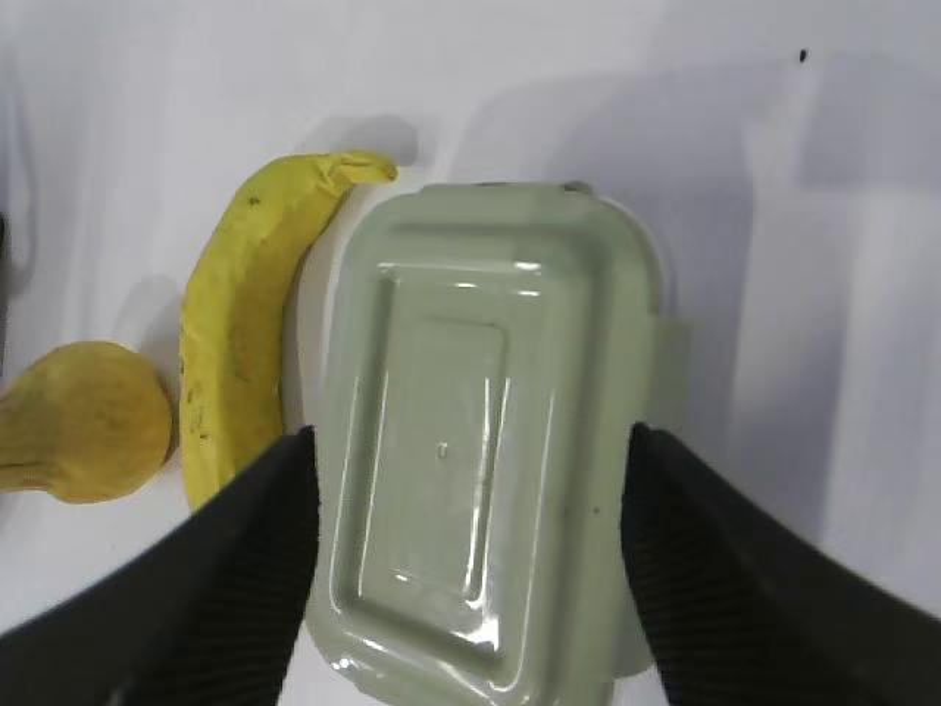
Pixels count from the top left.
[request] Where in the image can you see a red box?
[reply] can't see any red box
